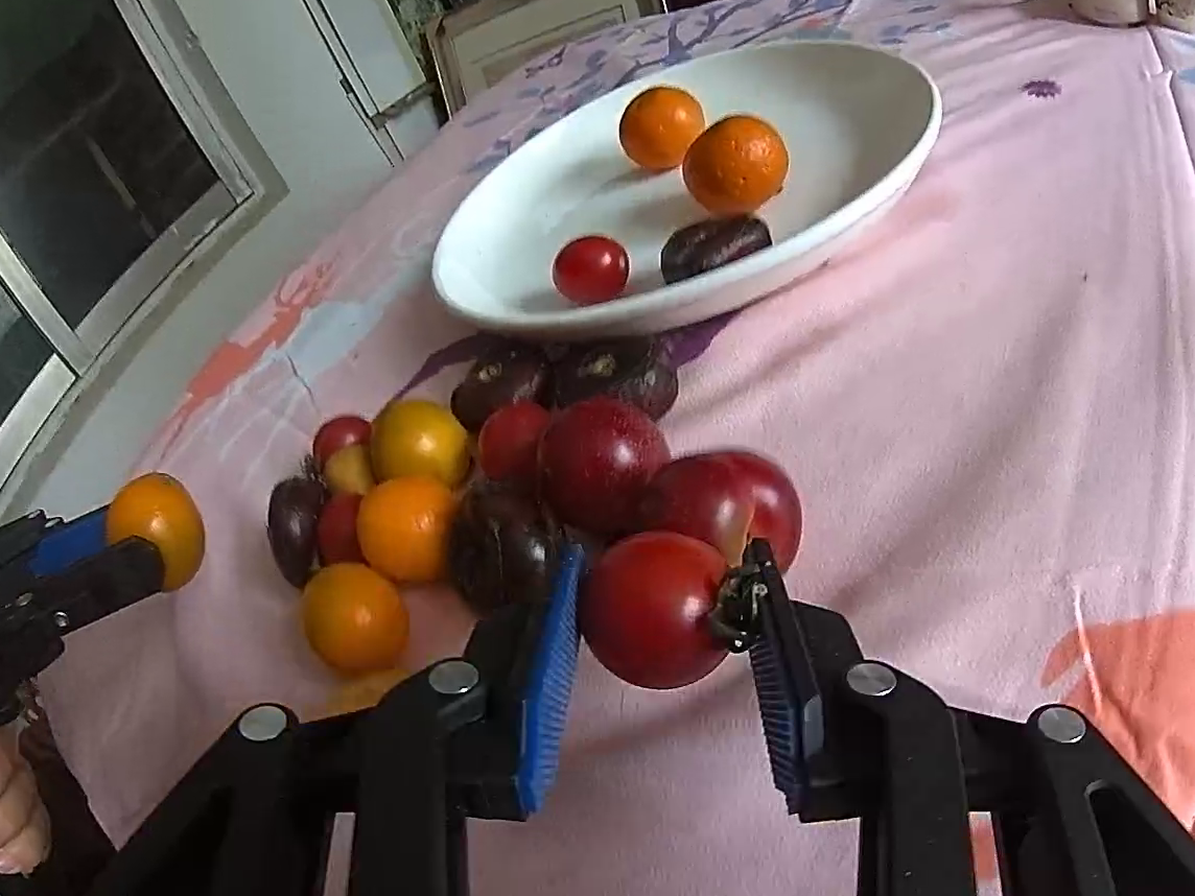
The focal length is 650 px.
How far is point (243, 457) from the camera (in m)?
0.31
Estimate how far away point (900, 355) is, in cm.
19.8
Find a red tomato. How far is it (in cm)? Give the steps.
Pixel: (593, 265)
Edge pixels: (553, 269), (628, 269)
Apparent size = 628 - 553 = 75 px
Actual size: about 3.1 cm
Depth = focal length * actual size / apparent size = 650 * 3.1 / 75 = 26.9 cm
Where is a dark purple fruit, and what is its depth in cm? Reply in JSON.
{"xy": [628, 369], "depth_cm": 20.8}
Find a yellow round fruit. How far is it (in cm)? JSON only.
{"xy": [413, 434], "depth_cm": 21.1}
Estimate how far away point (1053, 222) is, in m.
0.21
